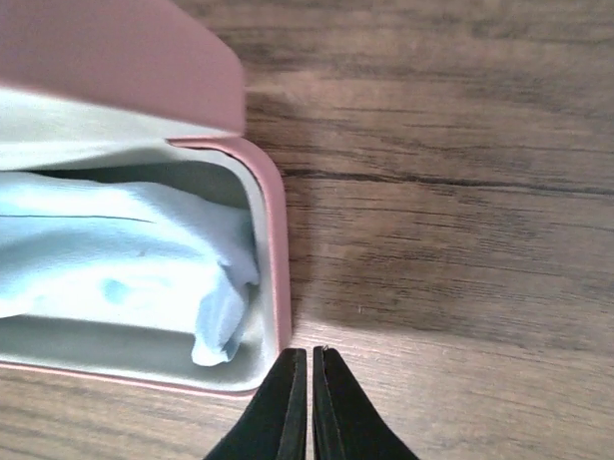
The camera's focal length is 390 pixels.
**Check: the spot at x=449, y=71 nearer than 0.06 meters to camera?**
no

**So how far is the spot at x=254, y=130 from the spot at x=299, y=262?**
0.036 meters

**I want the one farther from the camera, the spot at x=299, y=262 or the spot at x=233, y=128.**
the spot at x=299, y=262

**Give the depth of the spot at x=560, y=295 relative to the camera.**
0.094 meters

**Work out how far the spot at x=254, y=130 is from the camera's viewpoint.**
0.096 meters

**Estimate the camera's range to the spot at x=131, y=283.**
0.110 meters

